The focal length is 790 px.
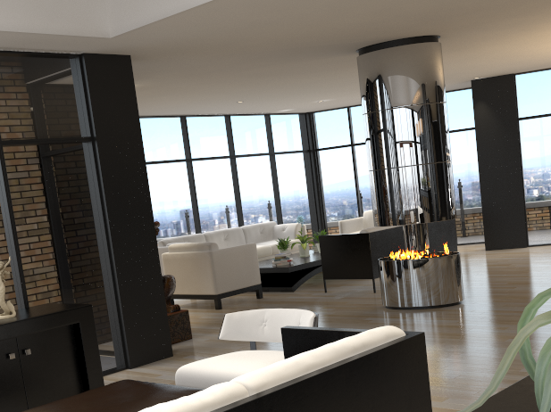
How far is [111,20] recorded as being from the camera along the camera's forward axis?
632 centimetres

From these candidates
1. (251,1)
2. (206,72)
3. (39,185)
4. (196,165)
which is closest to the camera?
(251,1)

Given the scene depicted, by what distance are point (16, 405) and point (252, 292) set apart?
19.1 ft

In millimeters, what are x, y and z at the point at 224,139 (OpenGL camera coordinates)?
(-858, 1109, -13537)

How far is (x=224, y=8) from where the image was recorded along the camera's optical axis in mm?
5819

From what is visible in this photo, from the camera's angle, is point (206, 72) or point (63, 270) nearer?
point (63, 270)

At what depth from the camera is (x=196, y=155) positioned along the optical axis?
13060 mm

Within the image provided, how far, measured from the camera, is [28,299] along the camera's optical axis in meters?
6.34

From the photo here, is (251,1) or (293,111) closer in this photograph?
(251,1)

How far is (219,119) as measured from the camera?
44.2 ft

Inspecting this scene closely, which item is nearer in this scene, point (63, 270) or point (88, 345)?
point (88, 345)

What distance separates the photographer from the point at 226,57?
311 inches

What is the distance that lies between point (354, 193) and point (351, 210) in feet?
1.12

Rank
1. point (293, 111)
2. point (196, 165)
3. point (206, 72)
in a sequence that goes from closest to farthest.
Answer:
point (206, 72), point (196, 165), point (293, 111)

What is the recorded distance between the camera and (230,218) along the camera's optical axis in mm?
13508

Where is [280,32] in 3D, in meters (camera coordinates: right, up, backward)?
(0.05, 1.48, -6.96)

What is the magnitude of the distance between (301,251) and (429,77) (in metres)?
4.37

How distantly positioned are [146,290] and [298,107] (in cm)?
737

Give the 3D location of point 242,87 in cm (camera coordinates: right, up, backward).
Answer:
(-42, 150, -1033)

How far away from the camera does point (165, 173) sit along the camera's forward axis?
494 inches

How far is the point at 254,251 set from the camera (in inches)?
407

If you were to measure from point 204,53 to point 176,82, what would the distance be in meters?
1.72

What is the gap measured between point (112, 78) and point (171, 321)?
2426 mm
